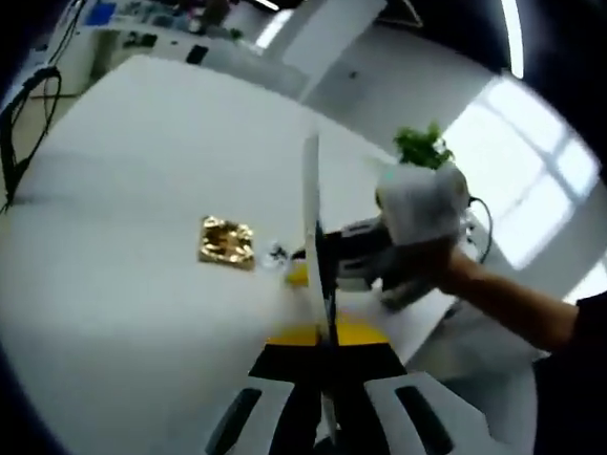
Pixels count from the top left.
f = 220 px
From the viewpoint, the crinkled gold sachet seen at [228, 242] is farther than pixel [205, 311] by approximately 6.8 centimeters.
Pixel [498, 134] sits 150.8 centimeters from the camera.
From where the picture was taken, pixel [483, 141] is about 164.3 centimeters away.
